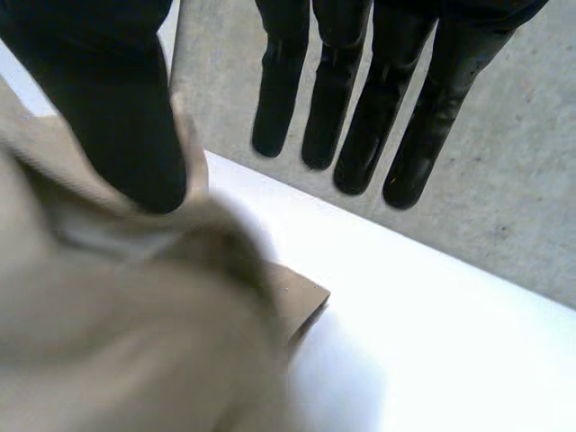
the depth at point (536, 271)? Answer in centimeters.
About 55.1 cm from the camera.
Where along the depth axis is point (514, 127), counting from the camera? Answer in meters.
About 0.532 m.
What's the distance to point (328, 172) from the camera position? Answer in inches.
27.8 in.
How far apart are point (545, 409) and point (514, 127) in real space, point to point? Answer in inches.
Around 15.1 in.
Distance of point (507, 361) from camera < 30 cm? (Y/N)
N
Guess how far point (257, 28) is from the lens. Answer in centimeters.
I'd estimate 72.3 cm.
